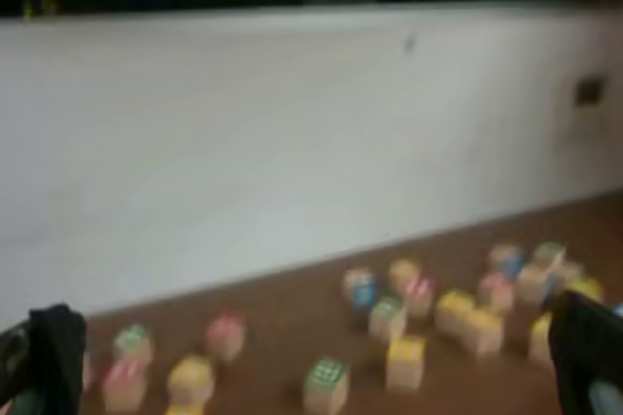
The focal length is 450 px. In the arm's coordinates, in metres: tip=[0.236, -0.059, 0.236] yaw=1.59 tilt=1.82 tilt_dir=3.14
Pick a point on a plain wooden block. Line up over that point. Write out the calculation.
Plain wooden block: at (125, 385)
Where the gripper would land: below the image
Offset right in the image ≈ -0.186 m
Offset up in the image ≈ 0.287 m
Image right, in the arm's axes = (cos(yaw), sin(yaw)) = (cos(1.59), sin(1.59)) = (-0.019, 1.000)
Image up, in the arm's axes = (-sin(yaw), cos(yaw)) = (-1.000, -0.019)
Move = offset right * image right + offset up * image up = -0.186 * (-0.019, 1.000) + 0.287 * (-1.000, -0.019) = (-0.283, -0.191) m
New position = tip + move = (0.236, -0.059) + (-0.283, -0.191) = (-0.047, -0.250) m
Distance to move = sqrt((-0.283)^2 + (-0.191)^2) = 0.341 m
Lined up to begin with (within 0.02 m)? 0.341 >= 0.02, so no
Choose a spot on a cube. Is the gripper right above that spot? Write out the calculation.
Cube: at (404, 375)
Where the gripper would land: below the image
Offset right in the image ≈ 0.085 m
Offset up in the image ≈ 0.294 m
Image right, in the arm's axes = (cos(yaw), sin(yaw)) = (cos(1.59), sin(1.59)) = (-0.019, 1.000)
Image up, in the arm's axes = (-sin(yaw), cos(yaw)) = (-1.000, -0.019)
Move = offset right * image right + offset up * image up = 0.085 * (-0.019, 1.000) + 0.294 * (-1.000, -0.019) = (-0.296, 0.079) m
New position = tip + move = (0.236, -0.059) + (-0.296, 0.079) = (-0.060, 0.020) m
Distance to move = sqrt((-0.296)^2 + 0.079^2) = 0.306 m
Lined up (within 0.02 m)? 0.306 >= 0.02, so no
